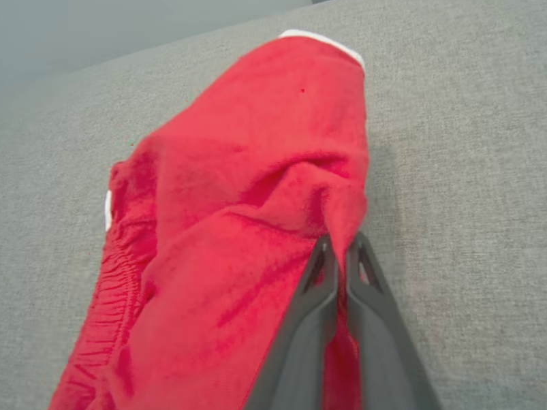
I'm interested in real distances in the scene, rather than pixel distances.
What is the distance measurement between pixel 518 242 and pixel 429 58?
0.13 m

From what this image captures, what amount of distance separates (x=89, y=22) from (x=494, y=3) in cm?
68.1

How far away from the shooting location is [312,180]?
9.8cm

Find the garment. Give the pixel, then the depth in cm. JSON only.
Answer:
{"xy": [235, 195], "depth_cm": 11.1}

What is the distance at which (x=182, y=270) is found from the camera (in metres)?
0.12

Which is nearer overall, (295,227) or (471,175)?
(295,227)

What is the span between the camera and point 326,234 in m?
0.10

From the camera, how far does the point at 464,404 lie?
11.1cm

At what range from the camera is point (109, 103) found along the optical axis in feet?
1.02

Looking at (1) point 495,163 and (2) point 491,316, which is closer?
(2) point 491,316

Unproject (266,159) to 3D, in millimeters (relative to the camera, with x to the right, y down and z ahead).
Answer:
(-2, -14, 105)

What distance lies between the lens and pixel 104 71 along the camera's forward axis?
37.2 cm

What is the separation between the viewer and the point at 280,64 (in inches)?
4.66

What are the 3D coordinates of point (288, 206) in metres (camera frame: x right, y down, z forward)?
(0.005, 0.001, 0.102)

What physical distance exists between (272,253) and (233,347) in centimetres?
3.0

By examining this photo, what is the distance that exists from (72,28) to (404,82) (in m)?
0.70

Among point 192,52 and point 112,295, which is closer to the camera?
point 112,295

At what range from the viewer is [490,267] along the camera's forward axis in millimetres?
127
